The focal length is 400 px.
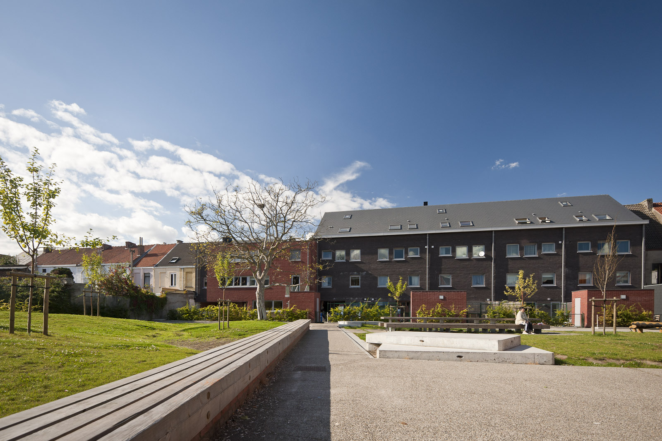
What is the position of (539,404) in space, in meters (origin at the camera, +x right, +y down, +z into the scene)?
(2.85, 2.51, 5.45)

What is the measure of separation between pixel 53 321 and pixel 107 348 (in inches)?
248

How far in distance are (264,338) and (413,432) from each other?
18.7 ft

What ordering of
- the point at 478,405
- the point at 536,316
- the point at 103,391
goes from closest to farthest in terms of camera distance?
the point at 103,391 < the point at 478,405 < the point at 536,316

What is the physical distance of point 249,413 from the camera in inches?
190

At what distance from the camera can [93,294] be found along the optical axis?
27.7 meters

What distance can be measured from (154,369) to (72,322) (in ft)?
35.3

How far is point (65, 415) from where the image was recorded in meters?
2.68

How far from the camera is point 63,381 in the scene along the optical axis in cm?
496

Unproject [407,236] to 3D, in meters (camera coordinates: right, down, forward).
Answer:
(6.97, 1.44, 36.44)

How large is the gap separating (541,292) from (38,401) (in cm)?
3518

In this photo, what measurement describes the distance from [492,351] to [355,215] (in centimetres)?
3155

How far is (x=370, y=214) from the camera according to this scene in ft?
133

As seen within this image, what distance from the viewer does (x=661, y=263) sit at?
34.3 m

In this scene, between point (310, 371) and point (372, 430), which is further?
point (310, 371)

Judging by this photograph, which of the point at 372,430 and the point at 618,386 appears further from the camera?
the point at 618,386

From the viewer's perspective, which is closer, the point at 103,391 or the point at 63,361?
the point at 103,391

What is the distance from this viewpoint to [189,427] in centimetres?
323

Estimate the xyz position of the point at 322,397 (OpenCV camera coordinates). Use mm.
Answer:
(-114, 2509, 5652)

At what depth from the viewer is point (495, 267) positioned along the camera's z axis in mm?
33875

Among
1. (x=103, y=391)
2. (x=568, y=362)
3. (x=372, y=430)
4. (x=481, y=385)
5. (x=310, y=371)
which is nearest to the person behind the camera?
(x=103, y=391)

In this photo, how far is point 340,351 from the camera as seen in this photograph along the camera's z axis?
11109 millimetres

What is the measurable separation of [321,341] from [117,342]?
22.1 ft
